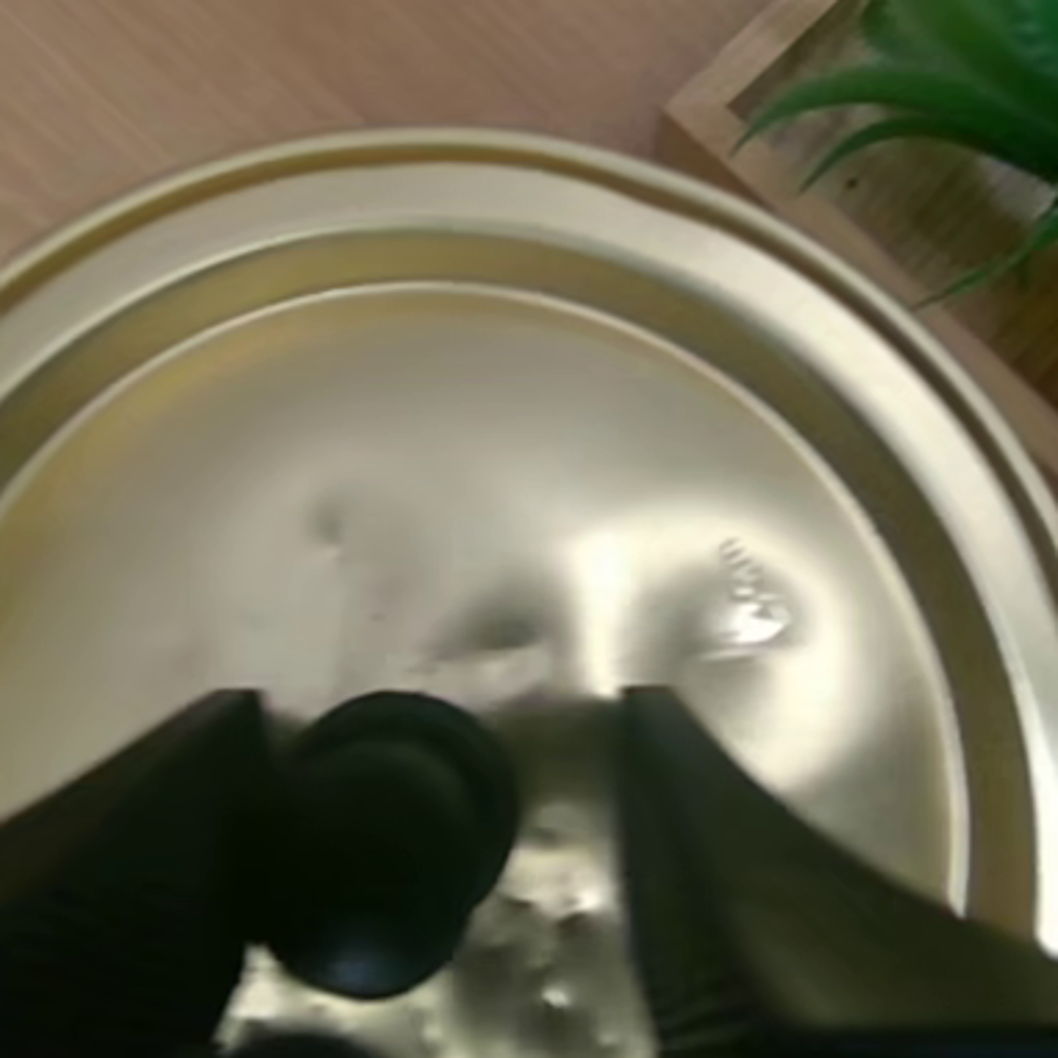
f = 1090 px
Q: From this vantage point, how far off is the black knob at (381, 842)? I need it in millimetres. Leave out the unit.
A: 101
